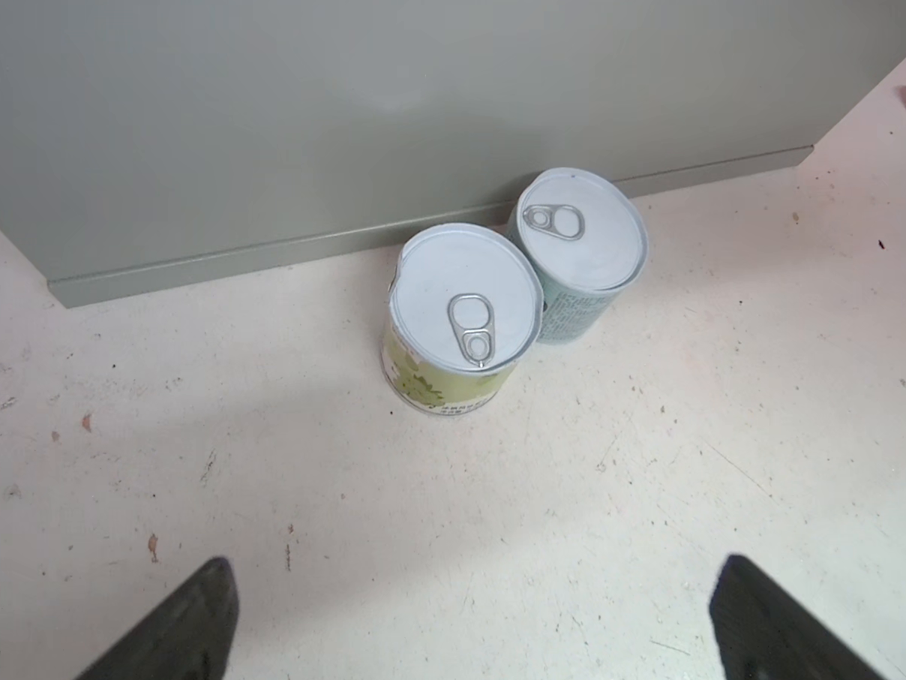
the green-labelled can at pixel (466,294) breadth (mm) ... 70
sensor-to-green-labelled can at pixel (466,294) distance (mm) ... 237
